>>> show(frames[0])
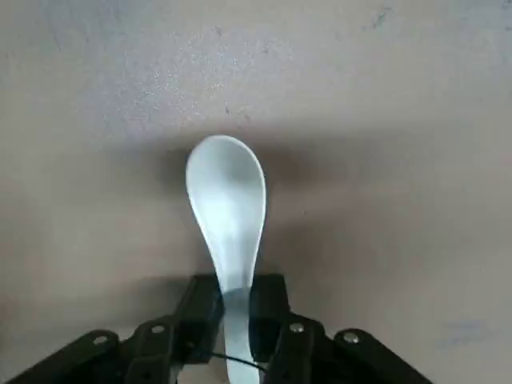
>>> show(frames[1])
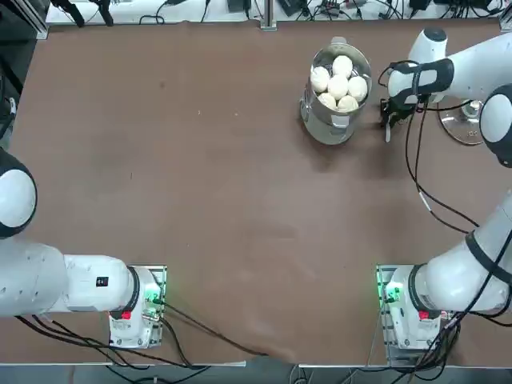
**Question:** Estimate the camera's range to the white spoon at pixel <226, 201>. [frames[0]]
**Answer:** about 14.3 centimeters

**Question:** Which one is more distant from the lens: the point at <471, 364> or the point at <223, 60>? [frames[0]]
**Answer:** the point at <471, 364>

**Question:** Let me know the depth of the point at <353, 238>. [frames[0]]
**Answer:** about 16.0 centimeters

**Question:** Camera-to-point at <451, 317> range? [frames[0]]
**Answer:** about 17.3 centimeters

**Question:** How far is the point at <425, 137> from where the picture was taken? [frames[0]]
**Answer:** about 14.9 centimeters

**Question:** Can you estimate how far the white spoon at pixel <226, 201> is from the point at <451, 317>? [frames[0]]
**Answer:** about 14.3 centimeters

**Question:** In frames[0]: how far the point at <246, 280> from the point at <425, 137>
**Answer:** about 11.0 centimeters

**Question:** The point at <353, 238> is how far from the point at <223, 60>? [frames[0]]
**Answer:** about 10.8 centimeters

